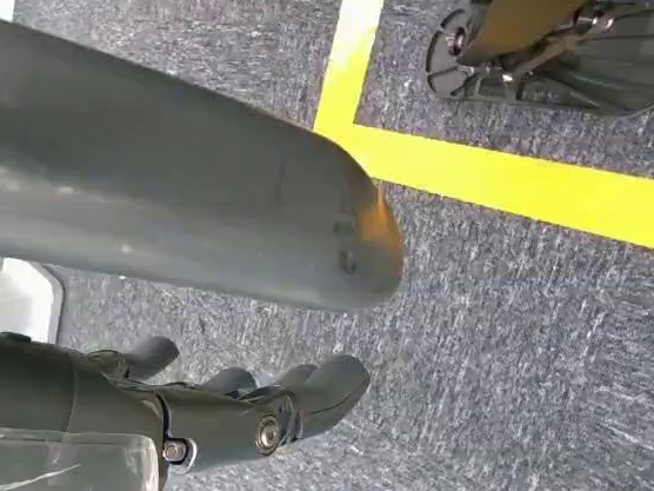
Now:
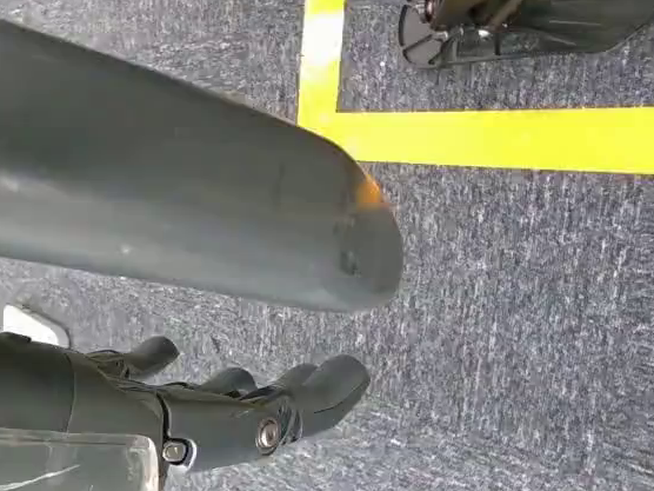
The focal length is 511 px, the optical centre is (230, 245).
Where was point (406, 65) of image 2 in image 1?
[429, 90]
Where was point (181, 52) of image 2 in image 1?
[212, 32]
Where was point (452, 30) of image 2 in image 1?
[478, 66]
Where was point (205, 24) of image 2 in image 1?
[239, 8]
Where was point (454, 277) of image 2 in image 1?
[437, 306]
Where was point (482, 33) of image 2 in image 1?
[506, 78]
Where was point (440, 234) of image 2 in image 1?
[432, 263]
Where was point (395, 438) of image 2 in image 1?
[355, 445]
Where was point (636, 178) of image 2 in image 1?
[628, 247]
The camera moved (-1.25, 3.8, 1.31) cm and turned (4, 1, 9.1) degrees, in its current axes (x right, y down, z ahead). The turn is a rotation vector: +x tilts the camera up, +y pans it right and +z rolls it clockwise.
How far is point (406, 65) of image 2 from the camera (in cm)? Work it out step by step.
In image 1: (429, 90)
Lens distortion: small
Without the rotation = (429, 90) rotated by (-4, -1, -9.1) degrees = (391, 101)
Disparity in y = 101 − 65 = 36 px
Pixels from centre = 101 − 245 = -144 px
Depth = (focal length × move down − pixels from centre × move ahead) ÷ disparity = (511 × 3.8 − (-144) × 1.31) ÷ 36 = (1941.8 − (-188.64)) ÷ 36 = 2130.44 ÷ 36 = 59.2 cm
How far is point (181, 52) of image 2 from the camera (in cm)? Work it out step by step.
In image 1: (212, 32)
Lens distortion: small
Without the rotation = (212, 32) rotated by (-4, -1, -9.1) degrees = (174, 78)
Disparity in y = 78 − 52 = 26 px
Pixels from centre = 78 − 245 = -167 px
Depth = (focal length × move down − pixels from centre × move ahead) ÷ disparity = (511 × 3.8 − (-167) × 1.31) ÷ 26 = (1941.8 − (-218.77)) ÷ 26 = 2160.57 ÷ 26 = 83.1 cm
